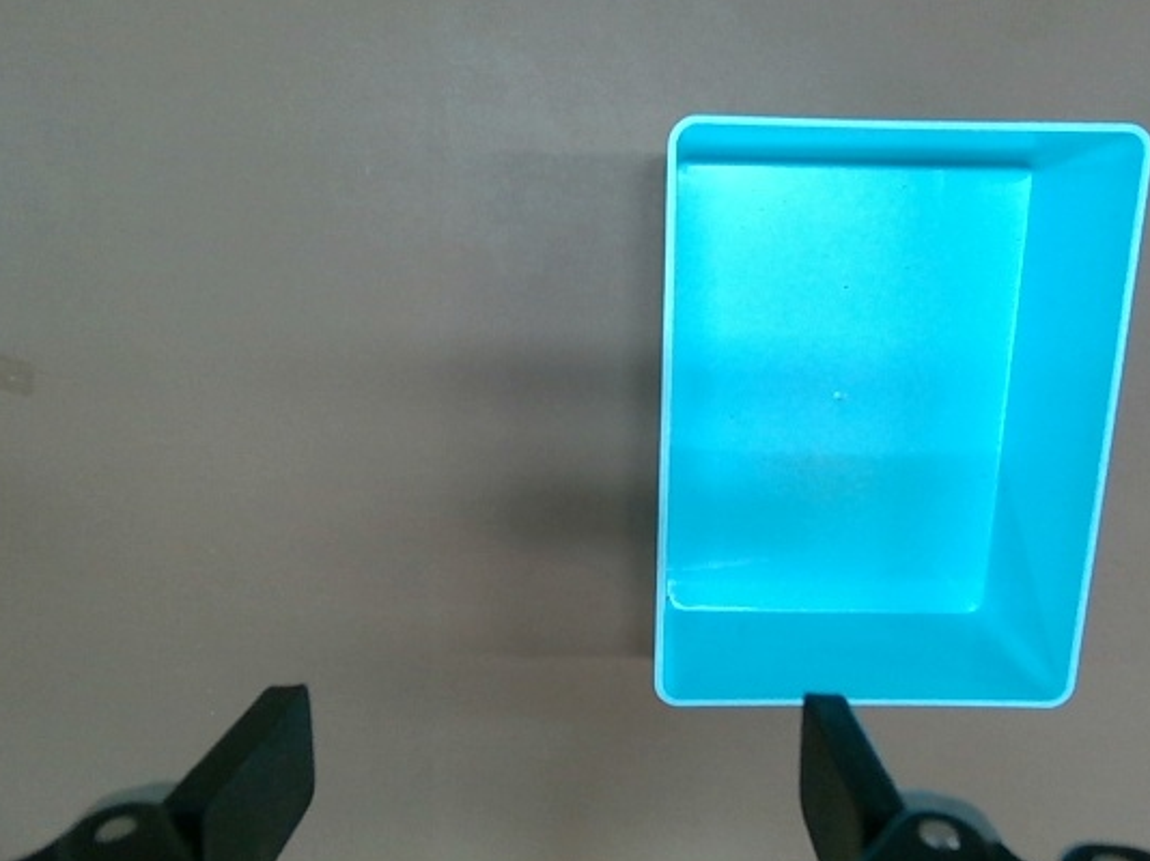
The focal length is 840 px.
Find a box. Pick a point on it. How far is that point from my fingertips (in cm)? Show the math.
Where the fingertips would meet: pixel (564, 713), depth ≈ 16.4 cm
Box: pixel (884, 410), depth ≈ 54.3 cm
Forward = object depth - fingertip depth = 54.3 - 16.4 = 37.9 cm
Right of the fingertips ≈ 18.3 cm
Down from the fingertips ≈ -6.0 cm
Distance = √(forward² + right² + down²) = √(37.9² + 18.3² + (-6.0)²) = 42.5 cm
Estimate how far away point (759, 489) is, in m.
0.554
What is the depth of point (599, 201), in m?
0.516
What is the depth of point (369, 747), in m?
0.595
